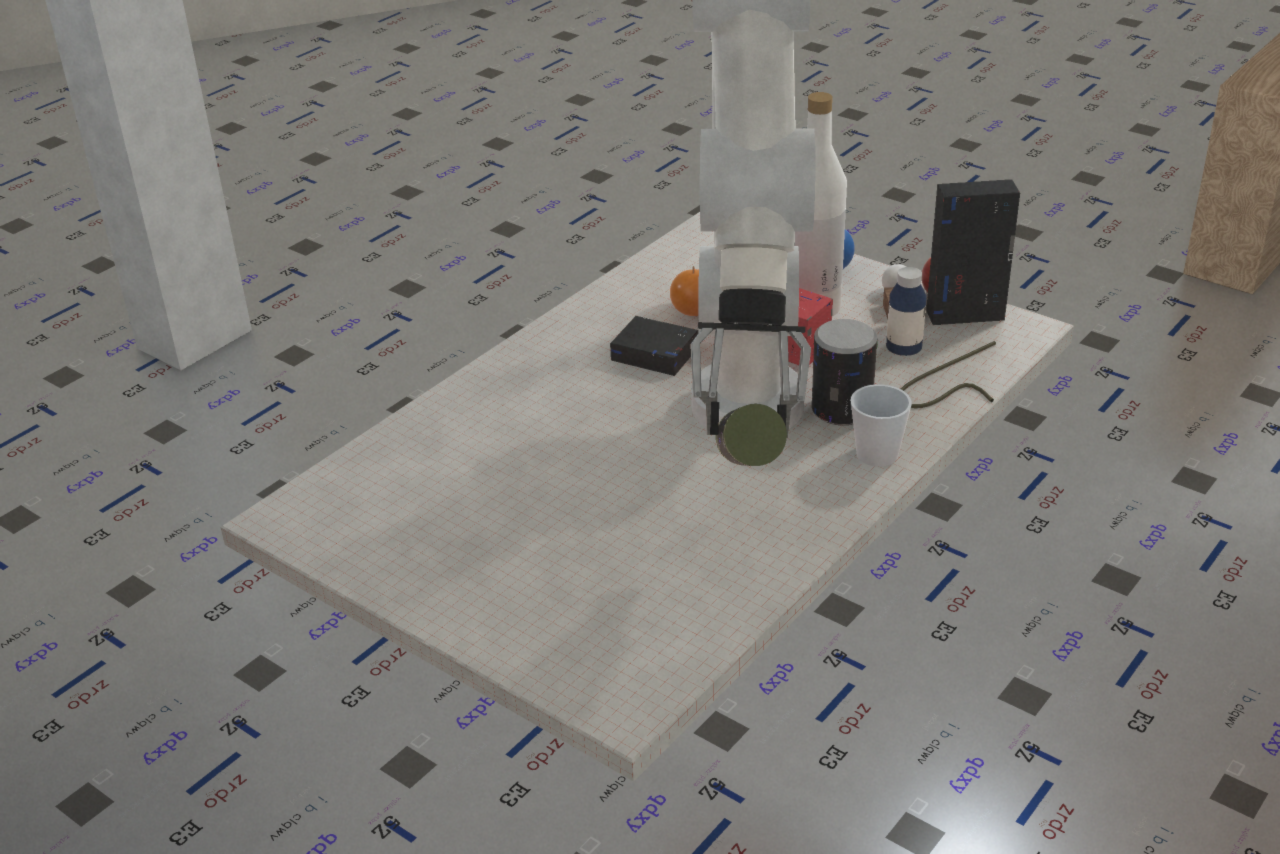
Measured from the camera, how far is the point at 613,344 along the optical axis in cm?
198.5

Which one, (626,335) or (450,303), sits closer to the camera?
(626,335)

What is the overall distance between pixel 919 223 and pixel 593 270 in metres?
0.81

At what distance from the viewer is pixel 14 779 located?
7.939 feet

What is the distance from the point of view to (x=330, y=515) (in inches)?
69.33

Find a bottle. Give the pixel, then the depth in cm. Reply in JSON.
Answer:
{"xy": [906, 313], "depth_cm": 195.3}

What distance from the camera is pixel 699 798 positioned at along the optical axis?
92.28 inches

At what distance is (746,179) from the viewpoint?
152.8 centimetres

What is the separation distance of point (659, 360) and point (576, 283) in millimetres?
1668

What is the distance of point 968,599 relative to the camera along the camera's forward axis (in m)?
2.68

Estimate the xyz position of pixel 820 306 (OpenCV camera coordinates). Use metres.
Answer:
(0.228, -0.152, 1.957)

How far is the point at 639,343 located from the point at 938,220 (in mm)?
411

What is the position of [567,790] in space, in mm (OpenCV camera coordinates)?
(-110, 554, 2365)

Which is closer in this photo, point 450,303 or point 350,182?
point 450,303

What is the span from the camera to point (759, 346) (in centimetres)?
180.7

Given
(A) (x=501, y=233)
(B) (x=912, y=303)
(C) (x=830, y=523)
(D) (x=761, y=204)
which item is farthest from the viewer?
(A) (x=501, y=233)

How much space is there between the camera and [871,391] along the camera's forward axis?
180.5cm

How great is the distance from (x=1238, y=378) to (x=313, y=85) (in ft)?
9.06
